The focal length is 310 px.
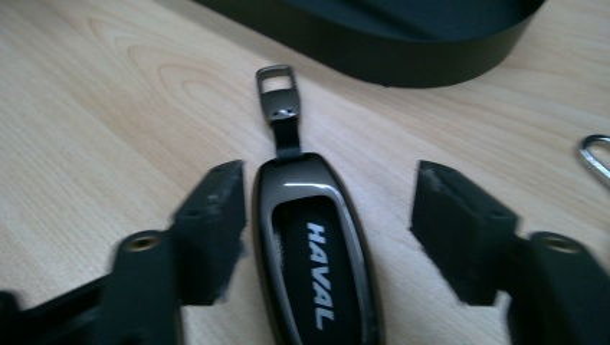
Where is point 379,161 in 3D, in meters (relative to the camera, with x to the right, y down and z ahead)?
(0.035, -0.005, 0.148)

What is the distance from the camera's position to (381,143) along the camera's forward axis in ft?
0.50

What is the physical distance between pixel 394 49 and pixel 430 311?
0.380 ft

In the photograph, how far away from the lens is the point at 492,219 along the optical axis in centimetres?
6.6

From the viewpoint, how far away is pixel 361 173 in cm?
14.5

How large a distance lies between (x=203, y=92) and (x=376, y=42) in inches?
3.73

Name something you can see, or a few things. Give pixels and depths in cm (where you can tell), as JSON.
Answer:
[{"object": "dark key fob", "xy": [317, 265], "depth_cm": 11.2}, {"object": "black oval tray", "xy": [433, 59], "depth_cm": 15.2}, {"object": "metal ring", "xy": [597, 160]}]

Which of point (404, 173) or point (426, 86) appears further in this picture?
point (426, 86)

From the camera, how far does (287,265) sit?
11.2 centimetres

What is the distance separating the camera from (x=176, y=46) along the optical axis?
0.632ft

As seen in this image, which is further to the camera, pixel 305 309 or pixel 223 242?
pixel 305 309

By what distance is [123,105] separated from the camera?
0.17m

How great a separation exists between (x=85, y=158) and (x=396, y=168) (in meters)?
0.15

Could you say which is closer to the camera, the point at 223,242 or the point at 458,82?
the point at 223,242

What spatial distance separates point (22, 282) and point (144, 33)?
154 millimetres

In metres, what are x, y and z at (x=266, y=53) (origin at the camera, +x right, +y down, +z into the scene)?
(-0.022, -0.071, 0.187)

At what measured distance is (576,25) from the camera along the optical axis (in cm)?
19.3

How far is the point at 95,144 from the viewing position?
0.16 m
